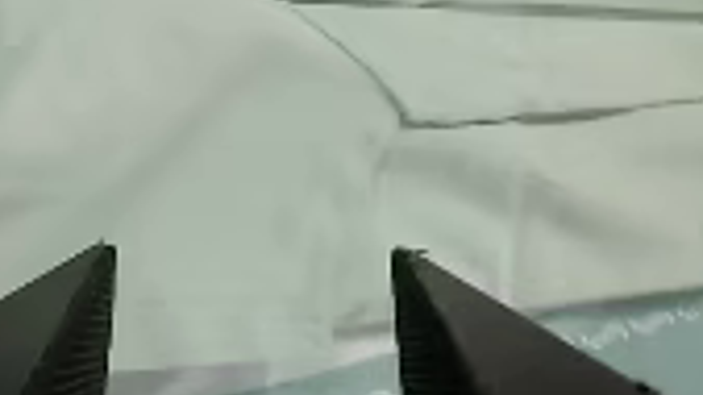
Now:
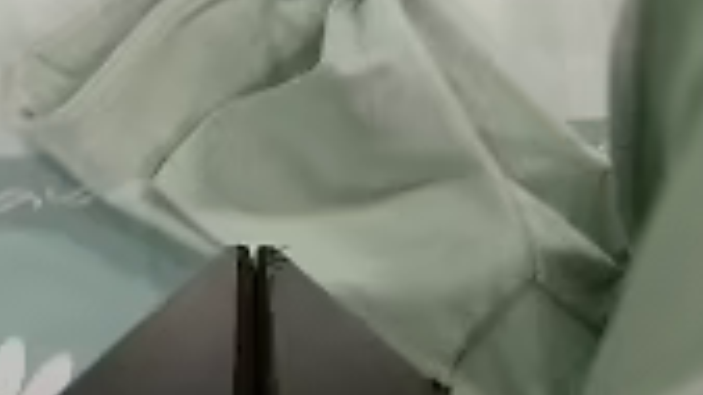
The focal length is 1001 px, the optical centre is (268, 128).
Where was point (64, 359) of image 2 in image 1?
out of view
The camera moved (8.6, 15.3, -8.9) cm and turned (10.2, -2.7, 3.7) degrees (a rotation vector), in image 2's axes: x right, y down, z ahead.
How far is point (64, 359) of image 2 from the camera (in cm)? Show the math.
Match in image 1: out of view, so can't triangulate
Depth by eye ≈ 40.2 cm
